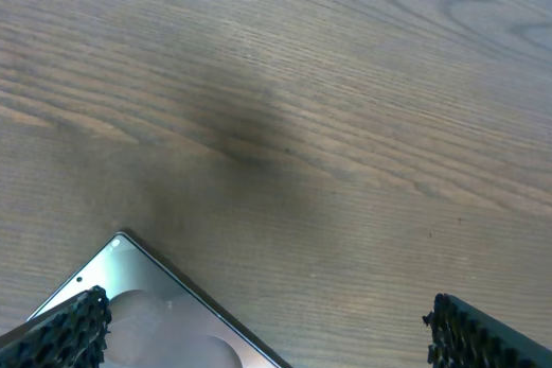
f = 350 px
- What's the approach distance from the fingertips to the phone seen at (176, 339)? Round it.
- Approximately 9 centimetres.
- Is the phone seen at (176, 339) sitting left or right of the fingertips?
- Left.
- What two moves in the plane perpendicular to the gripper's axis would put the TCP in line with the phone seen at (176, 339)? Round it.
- Left: 7 centimetres / down: 12 centimetres.
